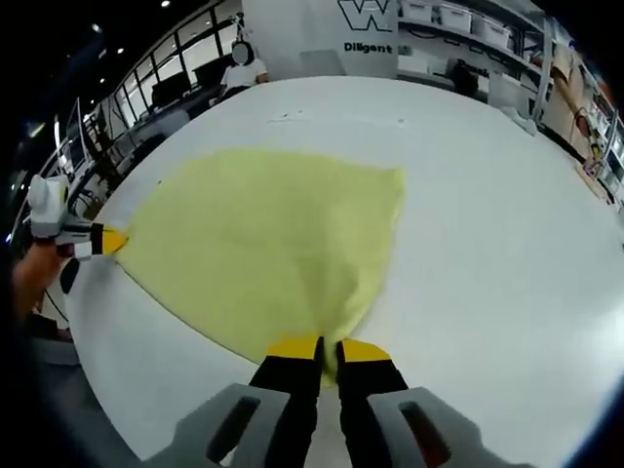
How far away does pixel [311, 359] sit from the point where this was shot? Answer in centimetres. 8.2 cm
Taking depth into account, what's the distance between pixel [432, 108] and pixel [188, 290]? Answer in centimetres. 57.8 cm
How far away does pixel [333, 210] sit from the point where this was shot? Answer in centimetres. 17.0 cm
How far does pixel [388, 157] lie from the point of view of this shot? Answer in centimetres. 23.3 cm
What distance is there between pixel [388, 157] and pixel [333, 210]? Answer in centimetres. 12.5 cm
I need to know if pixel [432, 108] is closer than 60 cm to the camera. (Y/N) Y
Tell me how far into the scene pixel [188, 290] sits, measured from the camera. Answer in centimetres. 14.2 cm
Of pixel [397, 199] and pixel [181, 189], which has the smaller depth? pixel [397, 199]
